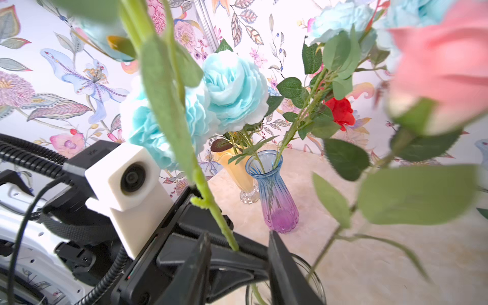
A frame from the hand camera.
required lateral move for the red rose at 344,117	right
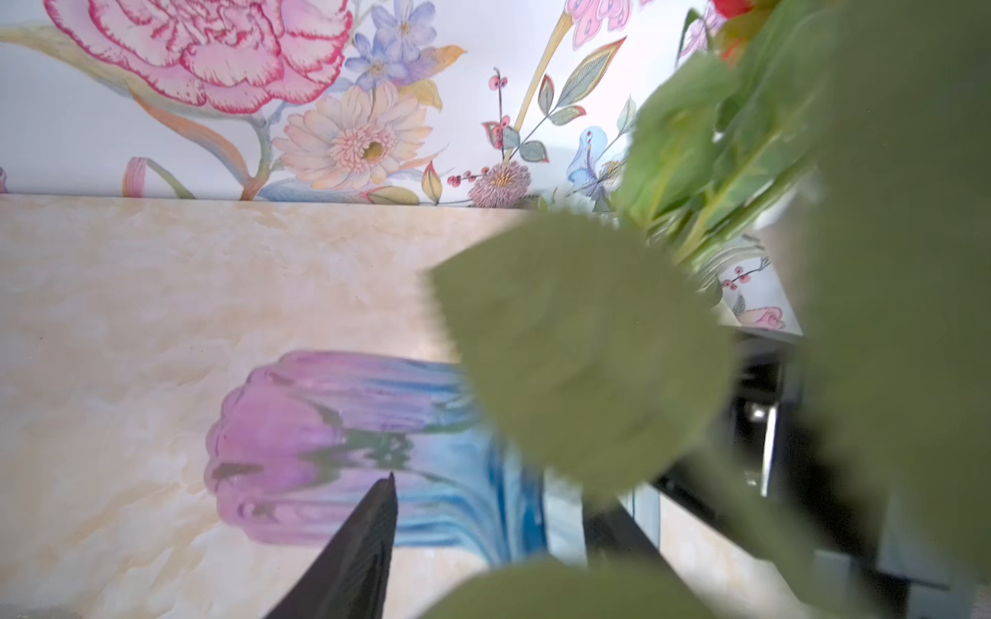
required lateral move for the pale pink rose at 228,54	left
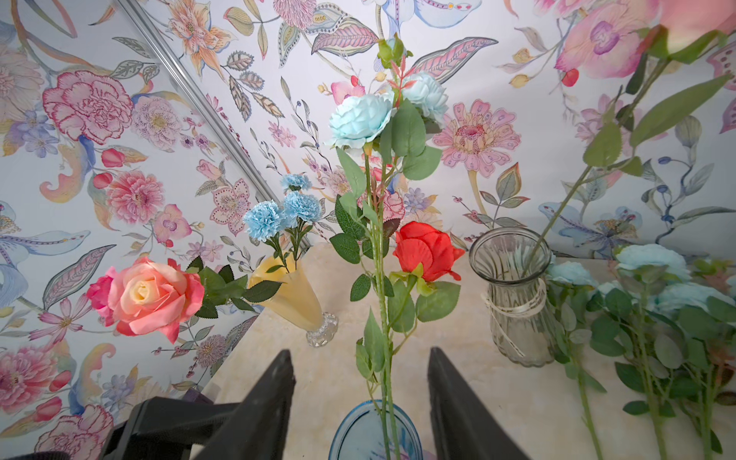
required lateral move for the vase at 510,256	right
